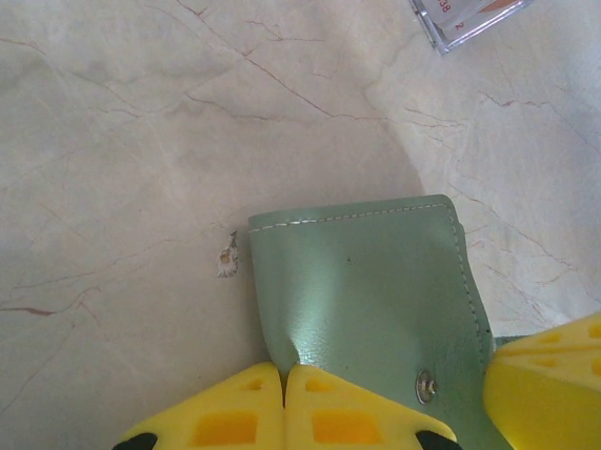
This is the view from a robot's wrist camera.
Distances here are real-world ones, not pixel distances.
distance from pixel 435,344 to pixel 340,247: 1.5 in
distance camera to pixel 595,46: 11.1 in
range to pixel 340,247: 3.9 in
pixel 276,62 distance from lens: 4.4 in
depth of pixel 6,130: 2.8 in
